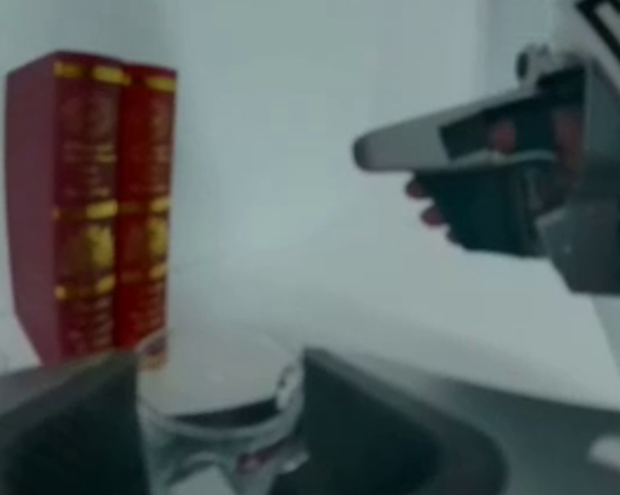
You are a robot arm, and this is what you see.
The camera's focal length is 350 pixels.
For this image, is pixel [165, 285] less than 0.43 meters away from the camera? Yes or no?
Yes.

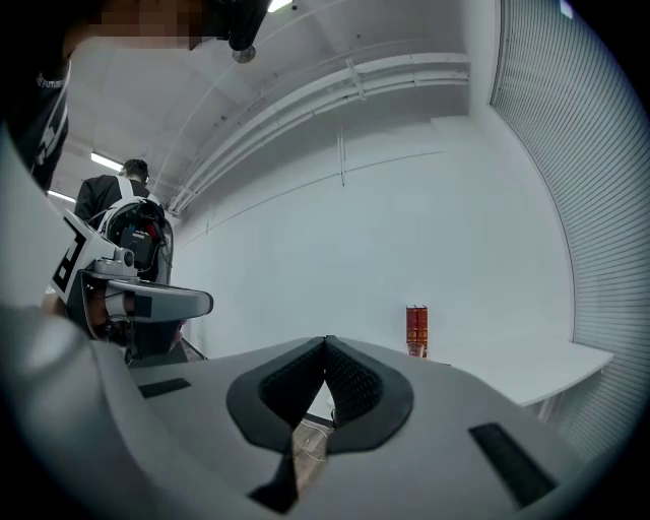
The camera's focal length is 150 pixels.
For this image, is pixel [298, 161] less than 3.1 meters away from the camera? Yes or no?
Yes.

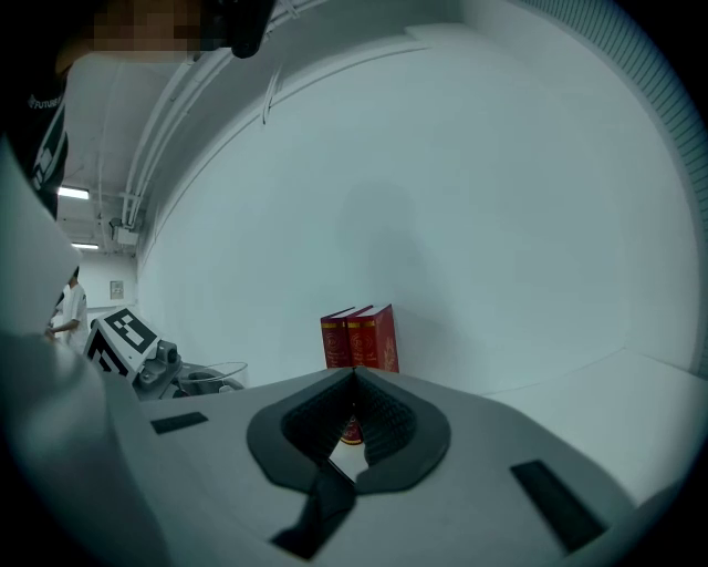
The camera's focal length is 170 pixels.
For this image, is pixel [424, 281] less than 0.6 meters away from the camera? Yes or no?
Yes.

